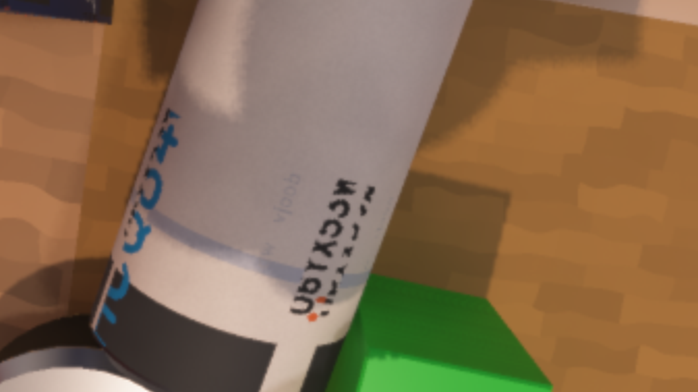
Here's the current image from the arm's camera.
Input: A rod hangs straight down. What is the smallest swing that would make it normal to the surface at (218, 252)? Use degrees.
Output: About 12°
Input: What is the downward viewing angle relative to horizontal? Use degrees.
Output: About 78°
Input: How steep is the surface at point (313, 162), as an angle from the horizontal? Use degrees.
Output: About 13°
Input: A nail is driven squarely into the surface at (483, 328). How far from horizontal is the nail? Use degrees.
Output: About 0°
